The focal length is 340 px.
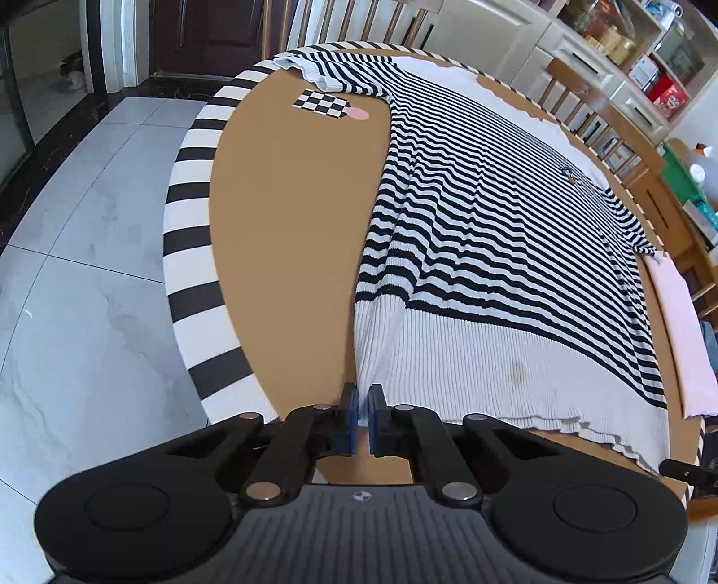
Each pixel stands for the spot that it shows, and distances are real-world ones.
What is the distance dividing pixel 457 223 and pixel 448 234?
2.1 cm

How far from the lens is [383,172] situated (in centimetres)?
28.8

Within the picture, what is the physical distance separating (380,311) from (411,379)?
47mm

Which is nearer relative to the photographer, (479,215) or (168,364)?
(479,215)

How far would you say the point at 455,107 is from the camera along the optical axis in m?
0.420

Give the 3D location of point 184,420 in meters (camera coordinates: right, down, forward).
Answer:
(-0.494, 0.304, 0.800)

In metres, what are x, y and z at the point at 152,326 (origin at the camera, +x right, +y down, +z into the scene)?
(-0.642, 0.048, 0.880)

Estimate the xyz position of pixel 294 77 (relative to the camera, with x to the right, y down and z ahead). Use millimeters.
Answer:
(-83, -282, 328)

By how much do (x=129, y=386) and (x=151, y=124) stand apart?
1340 millimetres

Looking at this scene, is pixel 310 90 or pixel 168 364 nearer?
pixel 310 90

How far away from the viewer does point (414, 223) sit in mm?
260

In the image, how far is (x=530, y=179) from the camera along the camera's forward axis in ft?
1.278

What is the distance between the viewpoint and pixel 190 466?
61mm

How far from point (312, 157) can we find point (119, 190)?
130.4 centimetres

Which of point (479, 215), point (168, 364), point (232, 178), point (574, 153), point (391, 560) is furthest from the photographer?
point (168, 364)

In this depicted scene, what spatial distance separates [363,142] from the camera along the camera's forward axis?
0.996 feet

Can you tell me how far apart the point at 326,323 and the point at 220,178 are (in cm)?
14.0

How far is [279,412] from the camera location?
167 millimetres

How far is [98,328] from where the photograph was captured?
815 millimetres

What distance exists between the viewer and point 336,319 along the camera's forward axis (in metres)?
0.205

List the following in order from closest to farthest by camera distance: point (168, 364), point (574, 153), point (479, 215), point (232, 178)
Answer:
1. point (232, 178)
2. point (479, 215)
3. point (574, 153)
4. point (168, 364)

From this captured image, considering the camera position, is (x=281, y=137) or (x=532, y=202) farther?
(x=532, y=202)

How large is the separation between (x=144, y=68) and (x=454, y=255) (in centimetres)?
228.6
